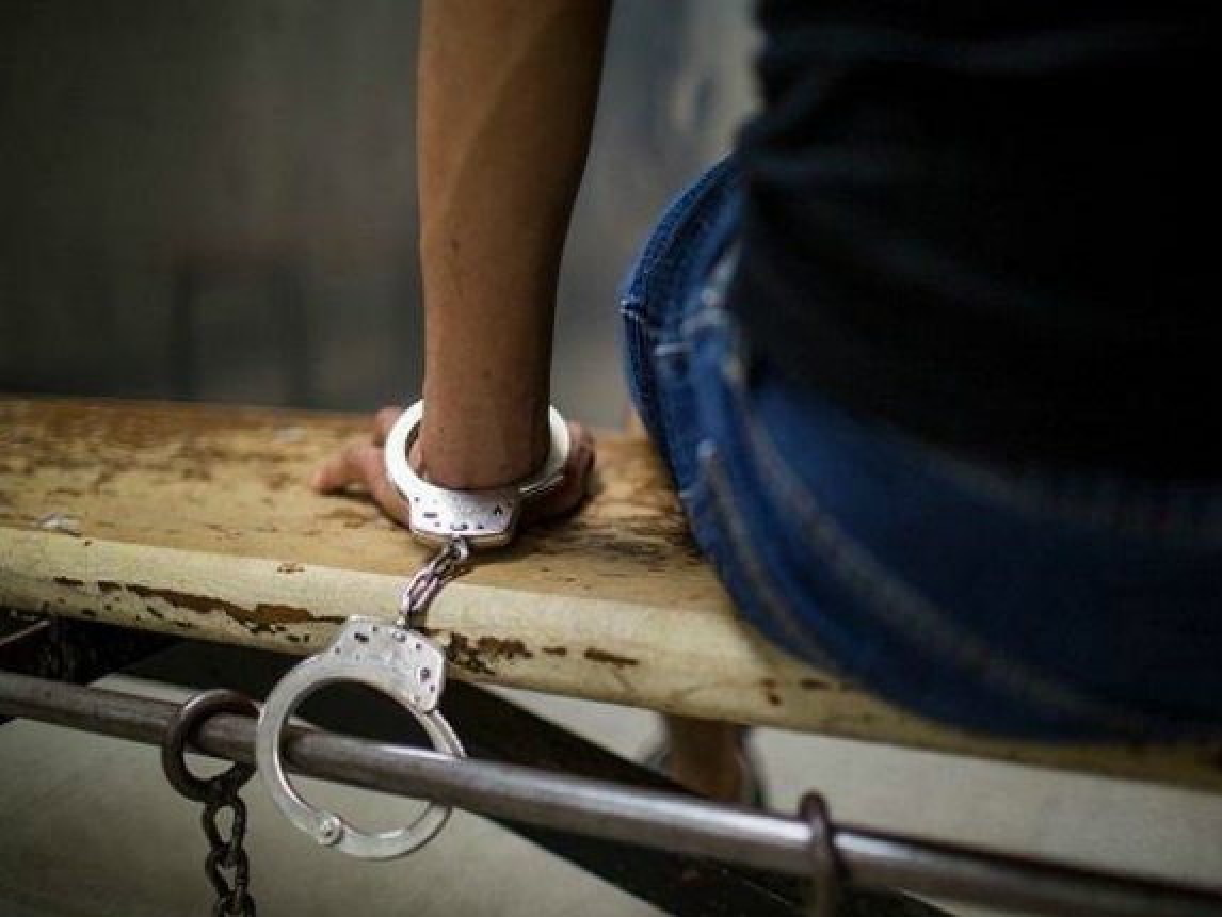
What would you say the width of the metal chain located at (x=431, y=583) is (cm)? Around 1.2 centimeters
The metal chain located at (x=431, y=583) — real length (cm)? Around 4.5 centimeters
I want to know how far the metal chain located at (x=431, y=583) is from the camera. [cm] Around 60.5 centimeters
